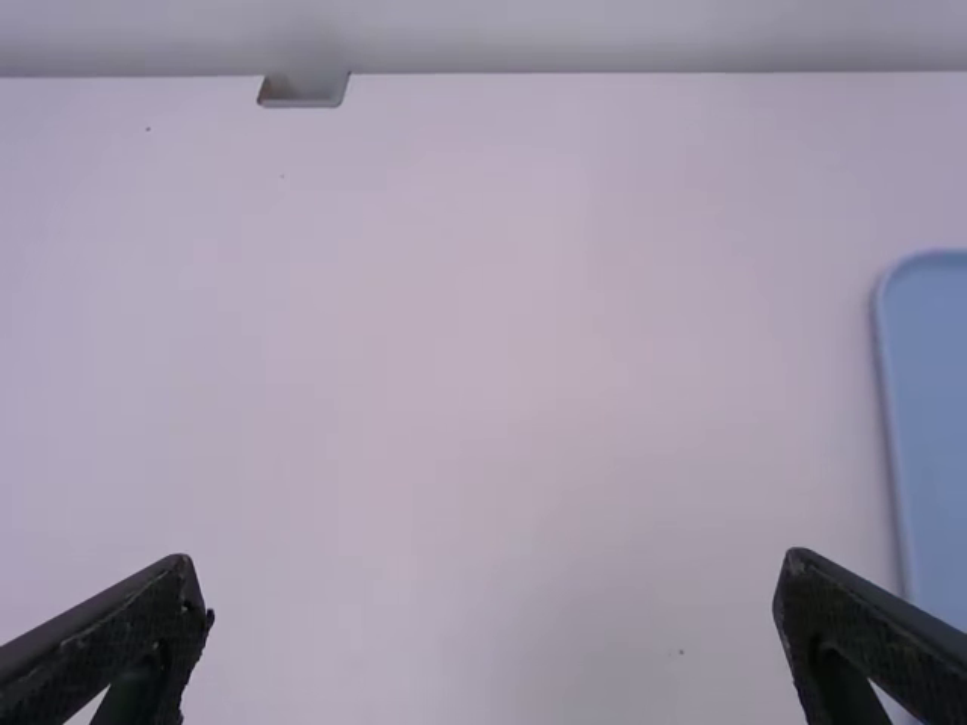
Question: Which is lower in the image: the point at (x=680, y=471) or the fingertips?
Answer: The fingertips.

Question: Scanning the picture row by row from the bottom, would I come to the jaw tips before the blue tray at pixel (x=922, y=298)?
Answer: Yes.

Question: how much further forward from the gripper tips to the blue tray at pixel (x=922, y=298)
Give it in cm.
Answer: 22 cm.

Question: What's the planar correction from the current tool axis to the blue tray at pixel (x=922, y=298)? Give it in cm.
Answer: Right: 22 cm, down: 3 cm.

